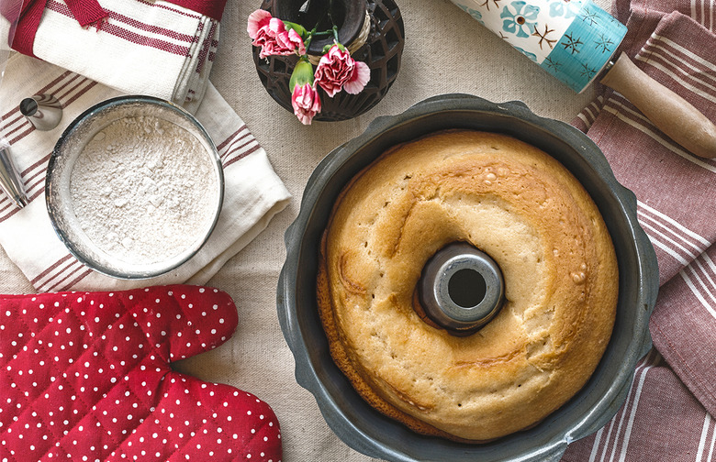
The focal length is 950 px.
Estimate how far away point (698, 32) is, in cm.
74.2
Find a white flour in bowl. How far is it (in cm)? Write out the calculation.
Position in the image: (143, 189)
Endpoints: (101, 130), (185, 249)
Size in the image = sqrt((185 - 101)^2 + (249 - 130)^2) = 146 px
Real size: about 11.8 cm
Distance from the camera = focal length * real size / size in the image = 950 * 11.8 / 146 = 76.8 cm
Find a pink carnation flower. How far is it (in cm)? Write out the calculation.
Position in the image: (273, 35)
Endpoints: (249, 20), (305, 53)
Size in the image = sqrt((305 - 249)^2 + (53 - 20)^2) = 65 px
Real size: about 4.4 cm
Distance from the camera = focal length * real size / size in the image = 950 * 4.4 / 65 = 64.3 cm
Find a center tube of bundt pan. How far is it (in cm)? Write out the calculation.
Position in the image: (461, 289)
Endpoints: (460, 242), (462, 335)
Size in the image = sqrt((462 - 460)^2 + (335 - 242)^2) = 93 px
Real size: about 6.0 cm
Distance from the camera = focal length * real size / size in the image = 950 * 6.0 / 93 = 61.3 cm
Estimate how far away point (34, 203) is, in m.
0.795
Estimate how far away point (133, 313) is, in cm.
78.4
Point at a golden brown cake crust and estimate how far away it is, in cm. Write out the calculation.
Position in the image: (526, 257)
Endpoints: (438, 133), (498, 435)
Size in the image = sqrt((498 - 438)^2 + (435 - 133)^2) = 308 px
Real size: about 20.1 cm
Distance from the camera = focal length * real size / size in the image = 950 * 20.1 / 308 = 62.0 cm
